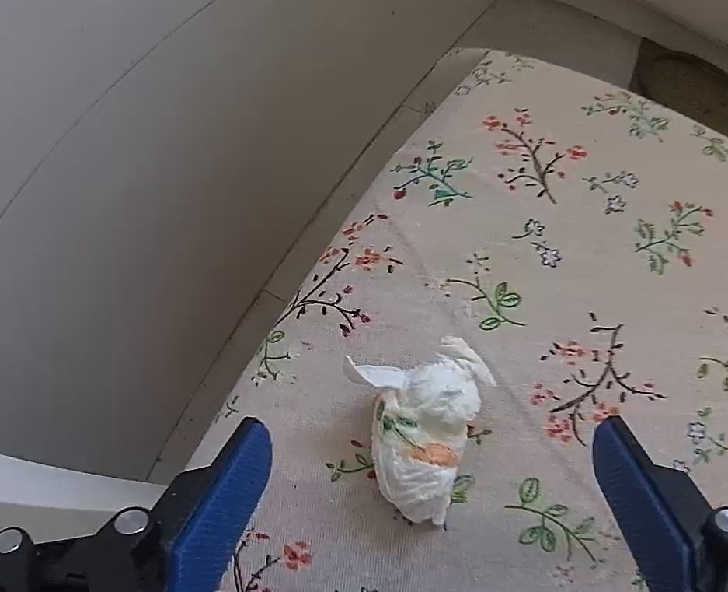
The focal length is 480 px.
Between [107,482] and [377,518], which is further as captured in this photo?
[107,482]

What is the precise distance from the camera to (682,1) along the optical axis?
1.705ft

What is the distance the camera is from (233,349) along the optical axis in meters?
0.457

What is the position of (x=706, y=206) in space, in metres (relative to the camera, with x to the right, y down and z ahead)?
(0.170, -0.046, 0.193)

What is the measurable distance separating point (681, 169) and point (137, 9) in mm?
294

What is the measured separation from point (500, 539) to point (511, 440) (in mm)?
37

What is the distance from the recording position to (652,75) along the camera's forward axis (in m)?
0.601

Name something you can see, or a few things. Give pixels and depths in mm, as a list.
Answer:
- floral tablecloth (667, 337): 172 mm
- crumpled tissue (423, 426): 147 mm

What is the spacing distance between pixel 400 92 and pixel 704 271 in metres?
0.457

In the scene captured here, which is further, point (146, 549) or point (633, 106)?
point (633, 106)

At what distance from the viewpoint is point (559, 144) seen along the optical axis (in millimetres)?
219

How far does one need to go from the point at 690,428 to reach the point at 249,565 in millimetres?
180

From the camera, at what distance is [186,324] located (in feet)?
1.237

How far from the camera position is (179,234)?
1.054 feet

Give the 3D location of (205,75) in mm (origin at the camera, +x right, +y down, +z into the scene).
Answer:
(-103, -136, 266)

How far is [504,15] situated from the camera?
677 mm

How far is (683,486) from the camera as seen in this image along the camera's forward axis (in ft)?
0.232

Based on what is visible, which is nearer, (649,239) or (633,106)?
(649,239)
